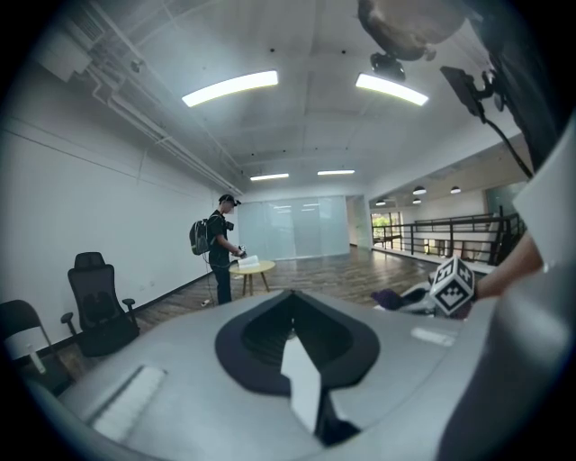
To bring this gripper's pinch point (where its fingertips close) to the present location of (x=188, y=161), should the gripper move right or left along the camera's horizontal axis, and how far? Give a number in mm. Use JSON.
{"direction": "left", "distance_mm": 1897}

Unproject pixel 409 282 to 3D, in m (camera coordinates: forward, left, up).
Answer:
(1.756, -2.035, -0.939)

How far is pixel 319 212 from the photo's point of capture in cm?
460.6

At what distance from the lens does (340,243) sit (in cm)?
455.3

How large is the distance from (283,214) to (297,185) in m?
1.123

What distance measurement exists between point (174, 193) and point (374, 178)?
5.536 metres

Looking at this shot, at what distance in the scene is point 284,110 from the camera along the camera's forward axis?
2.235m

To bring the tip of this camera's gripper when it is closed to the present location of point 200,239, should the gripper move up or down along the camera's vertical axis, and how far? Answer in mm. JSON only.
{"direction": "down", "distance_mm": 77}

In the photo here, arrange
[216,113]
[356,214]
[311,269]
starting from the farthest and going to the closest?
[356,214], [311,269], [216,113]

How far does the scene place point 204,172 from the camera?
2646 millimetres

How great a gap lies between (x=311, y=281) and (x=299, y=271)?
707 mm

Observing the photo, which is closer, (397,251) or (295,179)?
(397,251)

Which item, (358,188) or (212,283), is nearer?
(212,283)

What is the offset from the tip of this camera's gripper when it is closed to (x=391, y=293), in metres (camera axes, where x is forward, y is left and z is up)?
(0.155, -0.245, -0.111)

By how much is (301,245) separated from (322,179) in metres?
2.439

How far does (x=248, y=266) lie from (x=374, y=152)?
15.744 feet

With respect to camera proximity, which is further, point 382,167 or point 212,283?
point 382,167

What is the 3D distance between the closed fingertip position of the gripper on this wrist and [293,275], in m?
3.059

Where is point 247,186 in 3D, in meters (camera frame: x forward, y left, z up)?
(4.662, 1.476, 1.432)

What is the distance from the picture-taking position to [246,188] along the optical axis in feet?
15.284

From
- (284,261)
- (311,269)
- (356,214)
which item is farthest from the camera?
(356,214)

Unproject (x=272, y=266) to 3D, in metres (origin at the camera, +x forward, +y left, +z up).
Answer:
(1.489, 0.180, -0.454)

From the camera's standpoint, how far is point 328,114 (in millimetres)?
2375

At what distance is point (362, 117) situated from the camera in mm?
2318

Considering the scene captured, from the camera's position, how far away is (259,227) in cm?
458.8

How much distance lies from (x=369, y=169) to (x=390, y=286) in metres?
4.063

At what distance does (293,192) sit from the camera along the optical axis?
463.1 centimetres
